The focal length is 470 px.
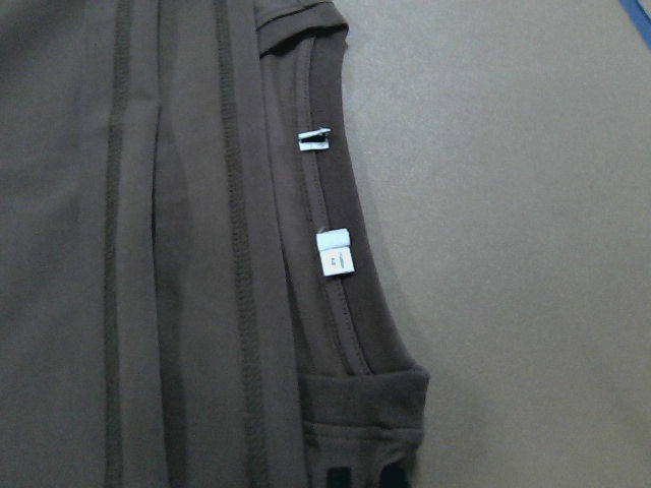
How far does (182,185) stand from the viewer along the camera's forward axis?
20.9cm

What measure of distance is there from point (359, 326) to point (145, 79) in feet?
0.529

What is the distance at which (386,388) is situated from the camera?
0.552 ft

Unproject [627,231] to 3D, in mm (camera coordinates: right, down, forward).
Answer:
(121, -5, 189)

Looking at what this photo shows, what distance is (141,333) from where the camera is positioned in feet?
0.609

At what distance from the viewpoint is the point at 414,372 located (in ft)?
0.551

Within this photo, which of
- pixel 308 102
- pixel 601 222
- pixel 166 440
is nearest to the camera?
pixel 166 440

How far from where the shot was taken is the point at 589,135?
0.672 ft

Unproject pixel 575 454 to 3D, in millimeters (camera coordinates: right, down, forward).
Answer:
(86, 73, 161)

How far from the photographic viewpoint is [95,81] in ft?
0.770

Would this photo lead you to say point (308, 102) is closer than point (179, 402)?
No

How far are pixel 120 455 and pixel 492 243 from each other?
0.534 ft

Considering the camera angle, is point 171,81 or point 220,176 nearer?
point 220,176

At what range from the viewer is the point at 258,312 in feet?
0.604

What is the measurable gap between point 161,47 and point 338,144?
10.9 cm

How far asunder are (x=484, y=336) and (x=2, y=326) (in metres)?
0.192

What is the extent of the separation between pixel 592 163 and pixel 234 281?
159 mm

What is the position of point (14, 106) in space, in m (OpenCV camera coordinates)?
(-0.155, -0.068, 0.233)

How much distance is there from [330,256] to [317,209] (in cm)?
2.2

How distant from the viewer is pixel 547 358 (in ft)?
0.569

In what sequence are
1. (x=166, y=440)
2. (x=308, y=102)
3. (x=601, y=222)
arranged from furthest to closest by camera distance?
(x=308, y=102), (x=601, y=222), (x=166, y=440)

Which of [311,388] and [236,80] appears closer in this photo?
[311,388]

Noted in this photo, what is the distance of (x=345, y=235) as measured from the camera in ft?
0.635
